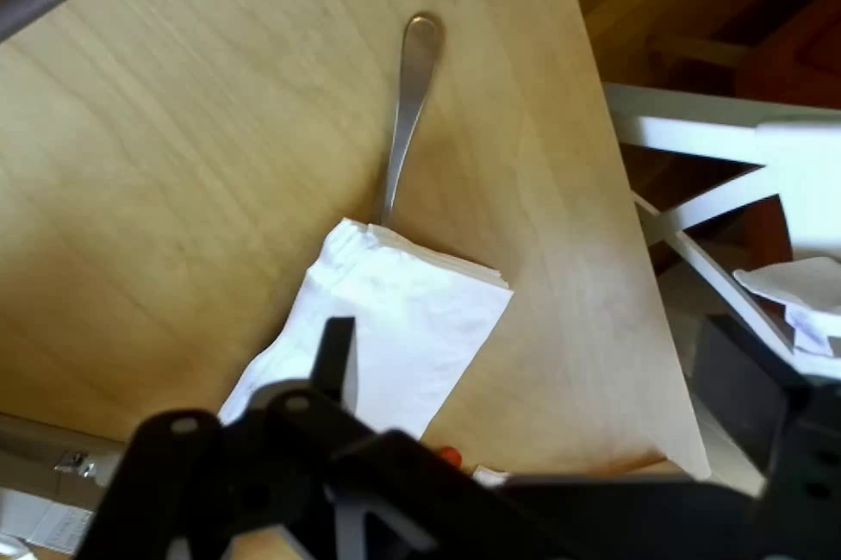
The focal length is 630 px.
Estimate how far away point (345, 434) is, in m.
0.10
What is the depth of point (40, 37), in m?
0.28
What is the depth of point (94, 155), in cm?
31.5
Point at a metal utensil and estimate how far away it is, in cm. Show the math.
Location: (412, 108)
Opposite edges: (397, 190), (427, 12)
Size in the image = √((427 − 397)² + (190 − 12)²) = 181 px
Real size ≈ 10.7 cm
Distance = focal length × real size ÷ size in the image = 630 × 10.7 ÷ 181 = 37.2 cm
